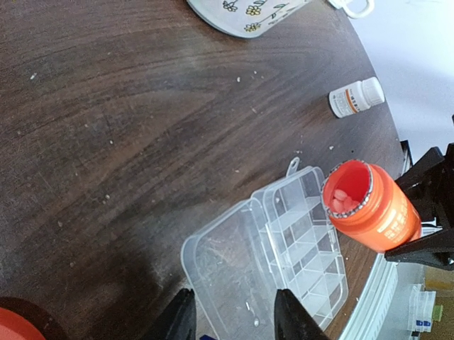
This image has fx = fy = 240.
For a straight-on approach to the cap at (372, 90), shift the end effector 140 mm right and 83 mm up.
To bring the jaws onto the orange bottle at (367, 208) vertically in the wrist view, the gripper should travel 16 mm up.
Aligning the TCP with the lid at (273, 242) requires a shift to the right.
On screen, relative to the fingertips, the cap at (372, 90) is higher.
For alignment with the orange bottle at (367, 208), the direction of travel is right.
